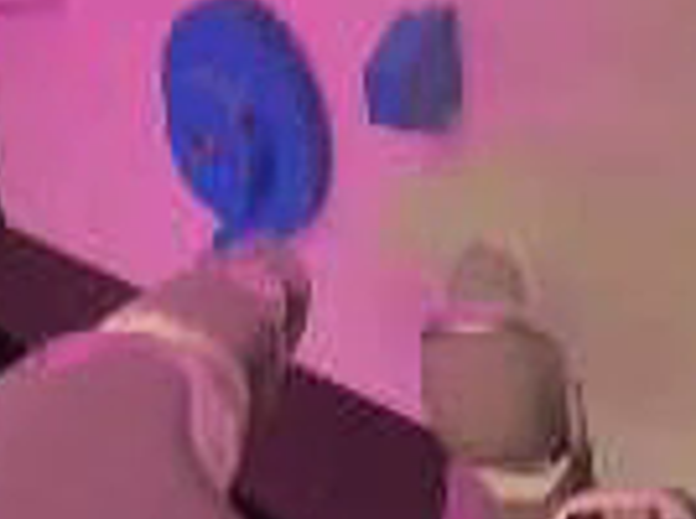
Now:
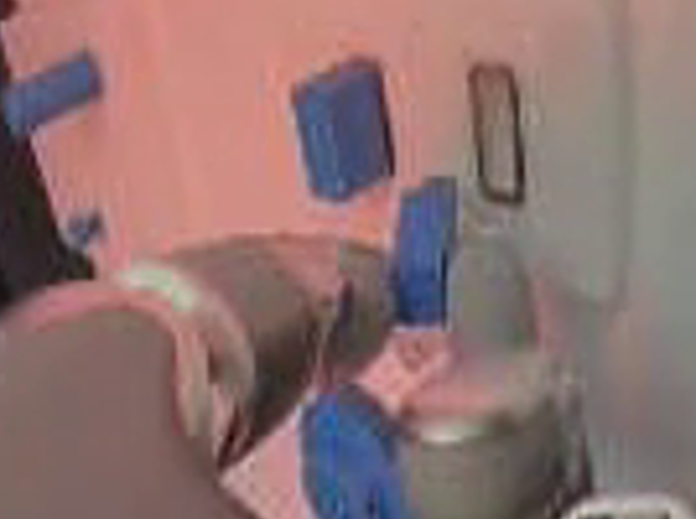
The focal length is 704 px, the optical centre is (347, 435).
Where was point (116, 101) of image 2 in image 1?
out of view
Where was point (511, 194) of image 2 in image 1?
out of view
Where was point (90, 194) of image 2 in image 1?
out of view
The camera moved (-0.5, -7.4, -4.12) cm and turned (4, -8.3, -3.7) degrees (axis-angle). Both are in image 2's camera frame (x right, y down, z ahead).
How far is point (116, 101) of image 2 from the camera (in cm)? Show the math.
Match in image 1: out of view, so can't triangulate
Depth ≈ 25.2 cm
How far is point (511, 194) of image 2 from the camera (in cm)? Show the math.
Match in image 1: out of view, so can't triangulate
Depth ≈ 13.7 cm
